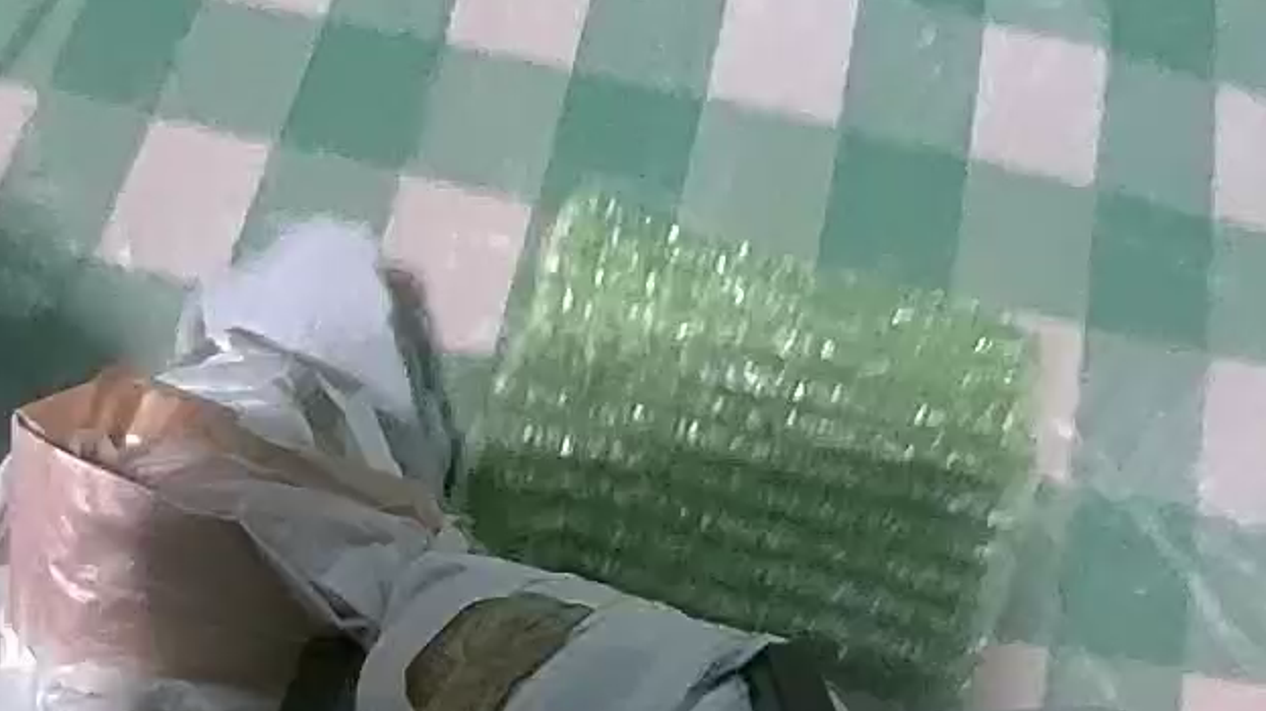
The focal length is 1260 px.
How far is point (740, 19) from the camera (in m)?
0.272
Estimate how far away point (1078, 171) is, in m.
0.259
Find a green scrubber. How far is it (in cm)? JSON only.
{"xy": [758, 441], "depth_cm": 22.8}
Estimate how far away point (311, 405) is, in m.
0.144
